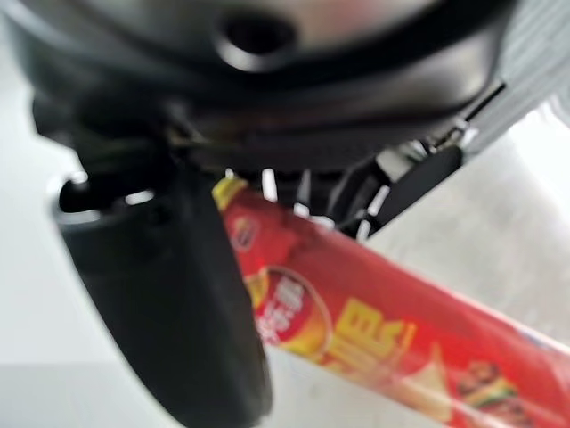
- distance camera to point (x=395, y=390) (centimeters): 12.4
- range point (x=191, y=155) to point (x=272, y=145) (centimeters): 1.9
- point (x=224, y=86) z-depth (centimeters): 4.9
